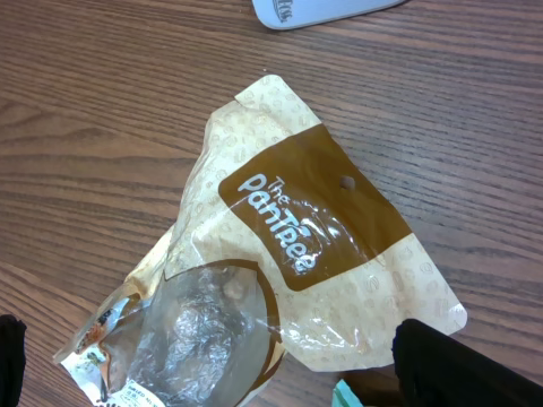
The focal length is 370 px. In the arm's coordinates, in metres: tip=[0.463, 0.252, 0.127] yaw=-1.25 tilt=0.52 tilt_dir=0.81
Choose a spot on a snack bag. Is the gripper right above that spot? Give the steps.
Snack bag: at (287, 269)
Spot straight below the gripper: (265, 279)
Gap right in the picture ≈ 0.010 m
Gap up in the picture ≈ 0.005 m
Picture right, in the arm's axes = (cos(yaw), sin(yaw)) = (cos(-1.25), sin(-1.25)) = (0.315, -0.949)
Picture up, in the arm's axes = (-sin(yaw), cos(yaw)) = (0.949, 0.315)
Move = gap right × picture right + gap up × picture up = 0.010 × (0.315, -0.949) + 0.005 × (0.949, 0.315) = (0.008, -0.008) m
New position = tip + move = (0.463, 0.252) + (0.008, -0.008) = (0.471, 0.244) m
Distance to move = √(0.008² + (-0.008)²) = 0.011 m
Lined up (within 0.02 m)? 0.011 < 0.02, so yes
